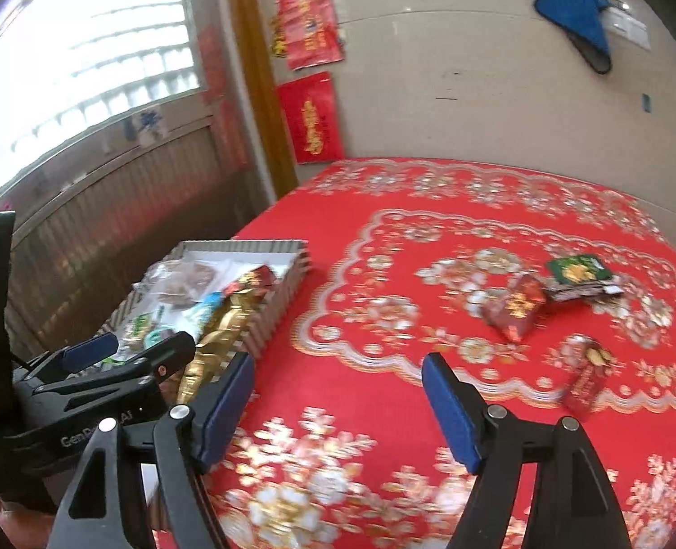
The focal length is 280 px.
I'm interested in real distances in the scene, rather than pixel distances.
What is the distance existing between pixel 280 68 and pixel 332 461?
86.4 cm

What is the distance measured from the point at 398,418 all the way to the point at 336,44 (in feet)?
2.503

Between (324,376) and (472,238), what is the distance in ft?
0.841

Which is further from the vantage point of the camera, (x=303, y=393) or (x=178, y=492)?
(x=303, y=393)

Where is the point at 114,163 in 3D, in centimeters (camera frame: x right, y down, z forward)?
(-42.7, -21.6, 37.1)

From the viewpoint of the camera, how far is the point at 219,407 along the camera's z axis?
0.076m

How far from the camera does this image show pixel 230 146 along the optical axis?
63.8 centimetres

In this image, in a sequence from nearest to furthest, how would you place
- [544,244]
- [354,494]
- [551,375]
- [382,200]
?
[354,494], [551,375], [544,244], [382,200]

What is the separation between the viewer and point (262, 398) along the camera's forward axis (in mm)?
206

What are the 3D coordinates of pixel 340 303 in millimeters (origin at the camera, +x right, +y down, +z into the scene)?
(2, 30, 280)

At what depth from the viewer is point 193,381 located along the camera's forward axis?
0.597 feet

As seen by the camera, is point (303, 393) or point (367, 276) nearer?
point (303, 393)

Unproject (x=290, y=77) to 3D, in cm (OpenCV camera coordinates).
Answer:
(-13.1, -55.3, 62.6)

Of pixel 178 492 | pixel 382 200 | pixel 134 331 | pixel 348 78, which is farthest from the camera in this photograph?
pixel 348 78

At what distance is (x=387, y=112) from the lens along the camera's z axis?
0.600m

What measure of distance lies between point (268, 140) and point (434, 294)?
2.162 feet

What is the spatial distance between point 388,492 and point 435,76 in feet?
2.372

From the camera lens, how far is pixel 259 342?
0.237m

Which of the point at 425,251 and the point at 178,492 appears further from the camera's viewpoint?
the point at 425,251

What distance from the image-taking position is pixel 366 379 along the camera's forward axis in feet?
0.683

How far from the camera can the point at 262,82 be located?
24.22 inches

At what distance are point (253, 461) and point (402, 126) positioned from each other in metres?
0.708

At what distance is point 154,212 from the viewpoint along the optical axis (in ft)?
1.604
